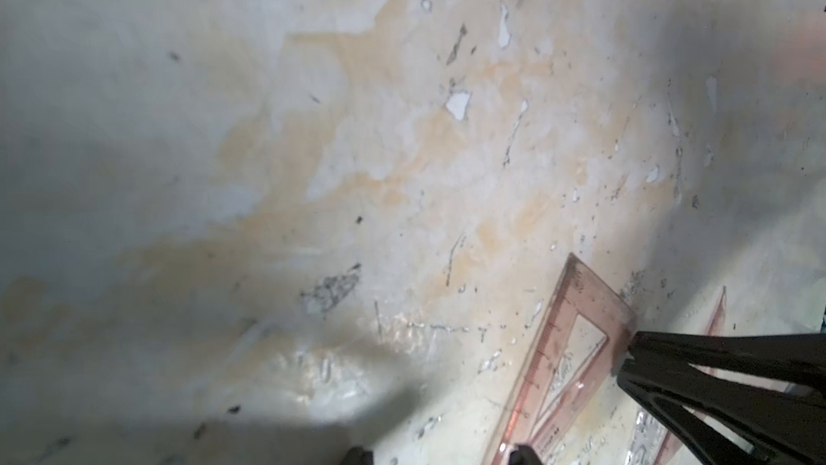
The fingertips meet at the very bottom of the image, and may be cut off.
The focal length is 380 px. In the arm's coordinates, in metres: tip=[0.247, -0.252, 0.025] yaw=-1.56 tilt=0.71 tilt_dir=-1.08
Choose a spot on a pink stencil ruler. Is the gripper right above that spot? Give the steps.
Pink stencil ruler: pixel (530, 425)
Going straight down, the gripper lands at: (445, 464)
Gap right in the image ≈ 0.052 m
Gap up in the image ≈ -0.019 m (measured in the arm's xy plane; from this camera angle, the point appears above the landing spot)
Image right, in the arm's axes = (cos(yaw), sin(yaw)) = (cos(-1.56), sin(-1.56)) = (0.011, -1.000)
Image up, in the arm's axes = (-sin(yaw), cos(yaw)) = (1.000, 0.011)
Move = gap right × image right + gap up × image up = 0.052 × (0.011, -1.000) + (-0.019) × (1.000, 0.011) = (-0.018, -0.052) m
Target = tip + move = (0.247, -0.252) + (-0.018, -0.052) = (0.229, -0.304) m
Length of the move = √((-0.018)² + (-0.052)²) = 0.055 m
Lined up (within 0.02 m)? 0.055 ≥ 0.02, so no
